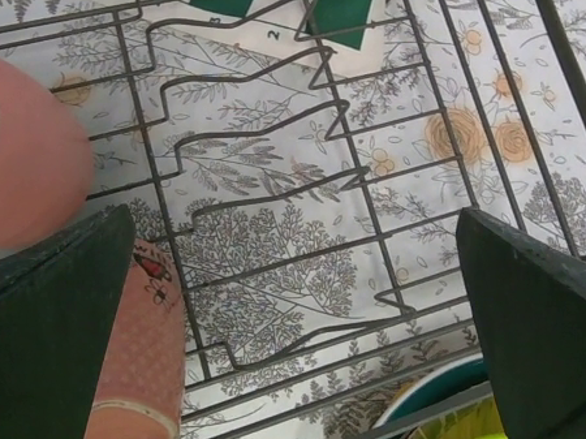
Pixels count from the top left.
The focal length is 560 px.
Question: What is the projected distance from the fingertips to the rack at <236, 379> along the approach direction, in millimetres? Roughly is fine.
Answer: 17 mm

Question: Is the rack at <236, 379> left or right of the gripper, and by how much, in millimetres? Roughly is fine.
Answer: 31 mm left

